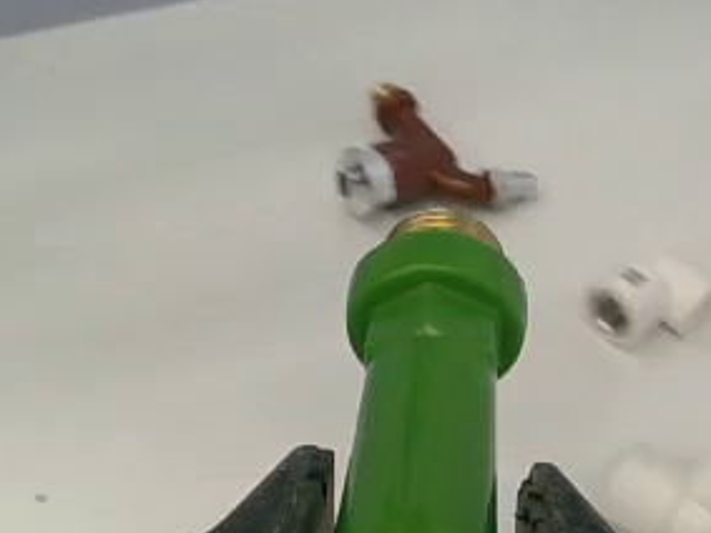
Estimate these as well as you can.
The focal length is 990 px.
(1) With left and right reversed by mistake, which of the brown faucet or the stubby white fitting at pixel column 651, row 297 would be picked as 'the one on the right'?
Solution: The brown faucet.
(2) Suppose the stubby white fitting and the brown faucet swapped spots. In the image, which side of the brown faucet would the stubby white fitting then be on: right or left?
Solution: Left.
